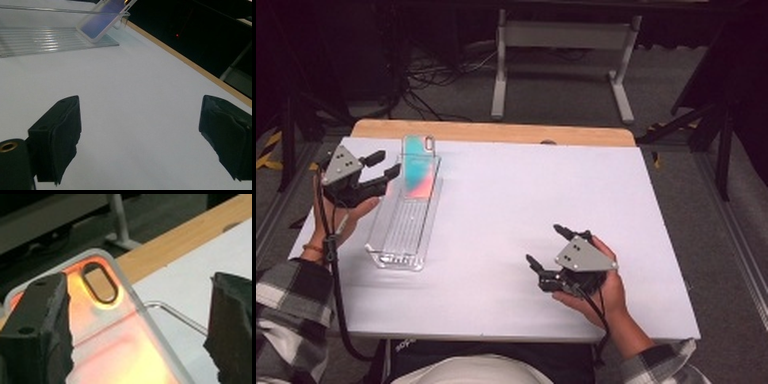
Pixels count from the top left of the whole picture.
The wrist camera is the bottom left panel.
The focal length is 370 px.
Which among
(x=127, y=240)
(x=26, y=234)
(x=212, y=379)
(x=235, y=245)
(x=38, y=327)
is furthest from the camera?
(x=127, y=240)

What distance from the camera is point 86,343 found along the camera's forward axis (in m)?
0.216

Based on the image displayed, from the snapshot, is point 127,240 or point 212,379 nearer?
point 212,379

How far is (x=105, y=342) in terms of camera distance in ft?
0.717

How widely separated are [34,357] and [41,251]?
2.040 metres

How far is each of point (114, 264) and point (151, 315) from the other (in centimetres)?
4.0

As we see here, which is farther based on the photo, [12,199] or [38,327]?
[12,199]

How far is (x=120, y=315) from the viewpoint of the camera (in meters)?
0.227

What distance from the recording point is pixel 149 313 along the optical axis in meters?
0.231

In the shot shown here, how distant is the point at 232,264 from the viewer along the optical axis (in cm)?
40.3

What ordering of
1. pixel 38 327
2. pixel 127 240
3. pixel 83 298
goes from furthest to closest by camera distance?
pixel 127 240 → pixel 83 298 → pixel 38 327

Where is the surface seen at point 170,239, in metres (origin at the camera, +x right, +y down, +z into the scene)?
(0.061, -0.069, 0.522)

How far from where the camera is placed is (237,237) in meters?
0.452

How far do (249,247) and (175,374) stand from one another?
254 mm

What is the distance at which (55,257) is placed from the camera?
1945 mm

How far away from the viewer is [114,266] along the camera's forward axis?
234mm

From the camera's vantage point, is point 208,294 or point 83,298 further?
point 208,294

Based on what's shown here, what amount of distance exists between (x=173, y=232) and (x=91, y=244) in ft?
4.915

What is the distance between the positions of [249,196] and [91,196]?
1298 mm

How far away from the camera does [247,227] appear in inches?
18.47

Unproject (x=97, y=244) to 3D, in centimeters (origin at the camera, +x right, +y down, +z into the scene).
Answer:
(-15.6, -23.7, 199.5)

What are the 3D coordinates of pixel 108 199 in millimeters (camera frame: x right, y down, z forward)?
(-84, -430, 1829)

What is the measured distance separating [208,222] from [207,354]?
294 millimetres
